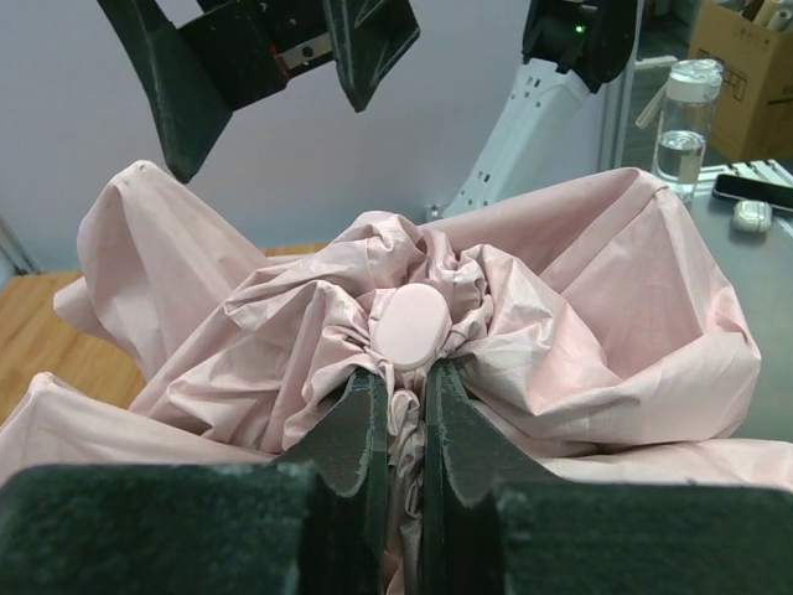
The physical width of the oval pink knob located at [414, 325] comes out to 1.6cm.
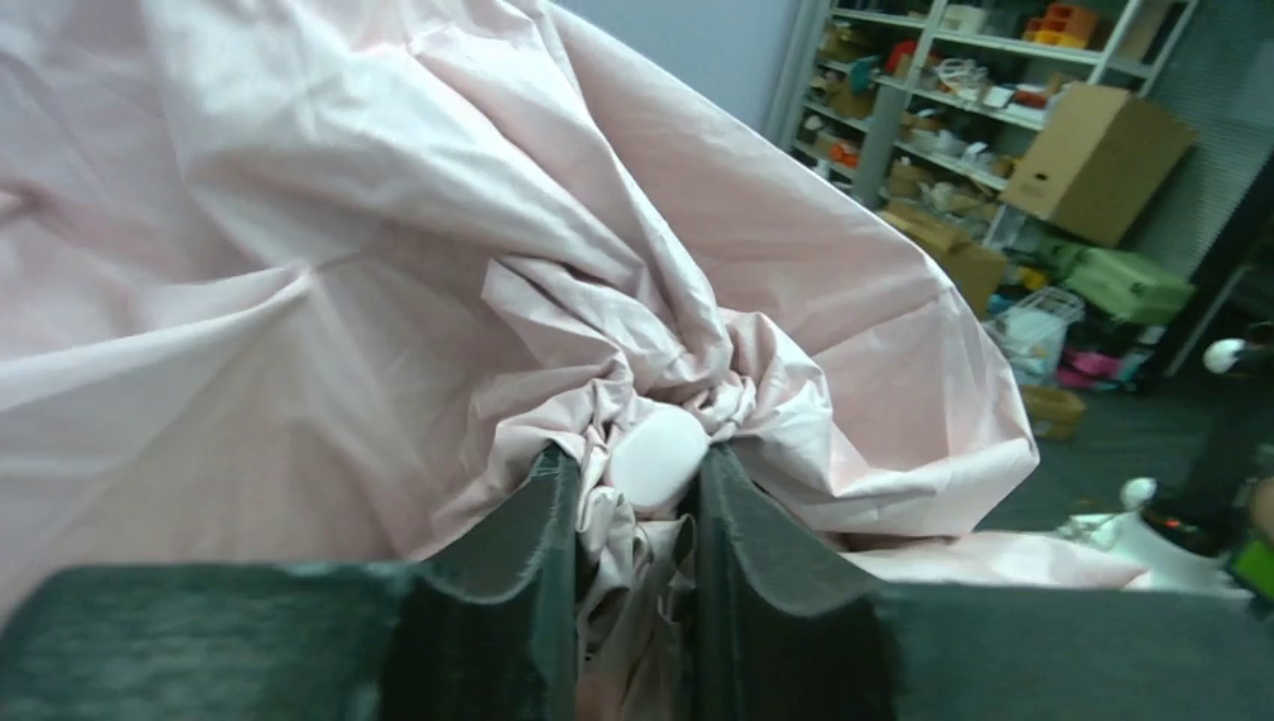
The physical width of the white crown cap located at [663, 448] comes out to 1.5cm.
